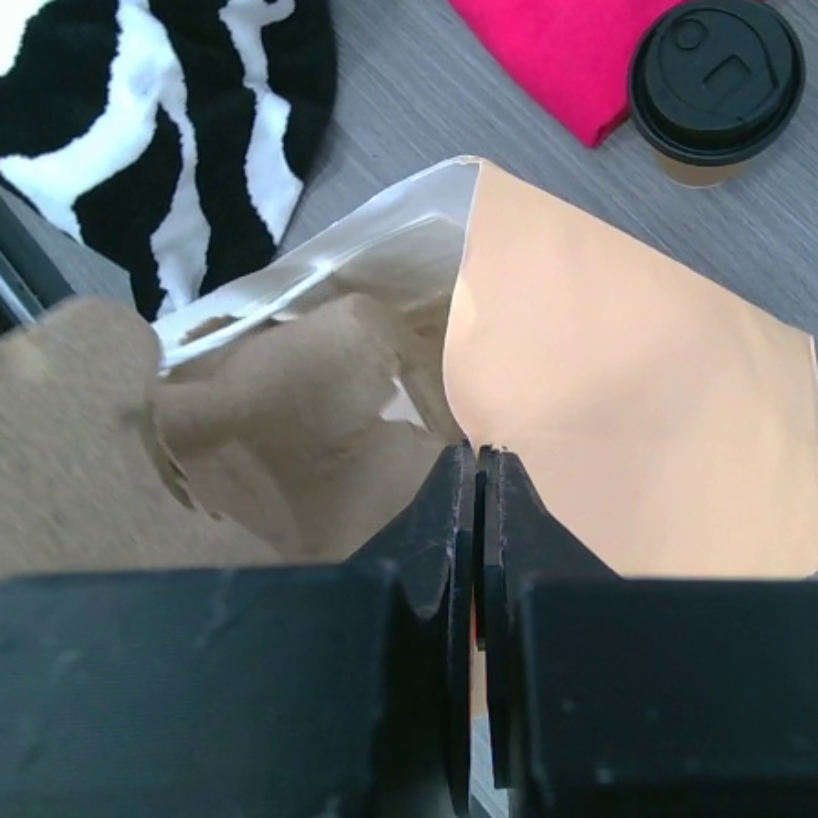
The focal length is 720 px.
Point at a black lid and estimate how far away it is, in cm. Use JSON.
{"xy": [718, 72], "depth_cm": 35.7}
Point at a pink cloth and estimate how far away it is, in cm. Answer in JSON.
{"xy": [562, 11], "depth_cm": 45.4}
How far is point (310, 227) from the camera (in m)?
0.504
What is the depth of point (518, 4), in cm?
46.3
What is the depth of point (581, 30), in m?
0.450
